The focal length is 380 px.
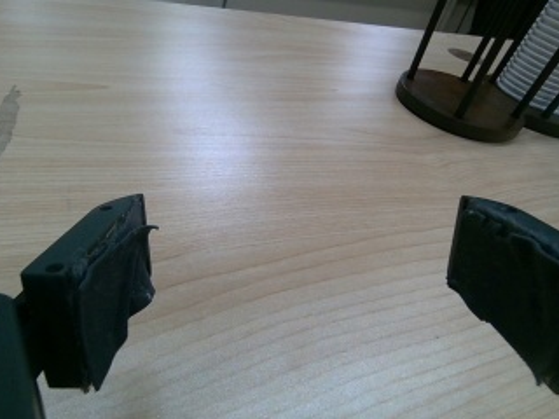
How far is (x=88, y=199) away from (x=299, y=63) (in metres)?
0.241

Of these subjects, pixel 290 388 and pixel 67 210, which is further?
pixel 67 210

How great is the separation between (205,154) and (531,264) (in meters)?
0.169

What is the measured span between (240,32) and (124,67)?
14.4 centimetres

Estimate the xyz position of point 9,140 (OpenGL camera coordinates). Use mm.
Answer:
(-137, 35, -185)

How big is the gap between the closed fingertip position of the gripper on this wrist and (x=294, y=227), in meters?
0.071

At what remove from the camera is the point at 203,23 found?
367 millimetres

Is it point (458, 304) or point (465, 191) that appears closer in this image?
point (458, 304)

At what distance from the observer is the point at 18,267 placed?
0.135 metres

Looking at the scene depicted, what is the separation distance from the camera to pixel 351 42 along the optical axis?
42.4cm

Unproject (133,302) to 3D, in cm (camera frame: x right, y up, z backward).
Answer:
(-3.2, -2.1, -8.2)

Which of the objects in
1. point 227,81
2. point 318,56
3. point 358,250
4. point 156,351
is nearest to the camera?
point 156,351

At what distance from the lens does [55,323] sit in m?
0.060

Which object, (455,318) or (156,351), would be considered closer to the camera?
(156,351)

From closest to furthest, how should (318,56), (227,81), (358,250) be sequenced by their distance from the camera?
(358,250) < (227,81) < (318,56)

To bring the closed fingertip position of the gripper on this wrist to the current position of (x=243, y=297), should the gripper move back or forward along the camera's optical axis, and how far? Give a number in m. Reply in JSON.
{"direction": "forward", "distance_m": 0.035}

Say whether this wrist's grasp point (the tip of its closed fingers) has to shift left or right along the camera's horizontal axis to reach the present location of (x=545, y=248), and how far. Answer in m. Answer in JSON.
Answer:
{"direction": "right", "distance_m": 0.046}

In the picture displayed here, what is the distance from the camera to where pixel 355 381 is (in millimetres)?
135

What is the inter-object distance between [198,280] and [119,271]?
79mm

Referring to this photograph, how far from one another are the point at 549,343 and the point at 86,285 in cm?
8.4

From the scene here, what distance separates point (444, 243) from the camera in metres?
0.202

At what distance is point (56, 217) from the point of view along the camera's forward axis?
157 mm

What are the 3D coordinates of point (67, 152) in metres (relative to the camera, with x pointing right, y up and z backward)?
(-0.108, 0.029, -0.188)

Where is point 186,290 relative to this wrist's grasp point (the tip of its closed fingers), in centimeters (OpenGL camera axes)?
(-4.1, -2.4, -3.2)

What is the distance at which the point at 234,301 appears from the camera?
147 mm

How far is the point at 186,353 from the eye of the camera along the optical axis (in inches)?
5.02

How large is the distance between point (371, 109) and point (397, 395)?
225mm
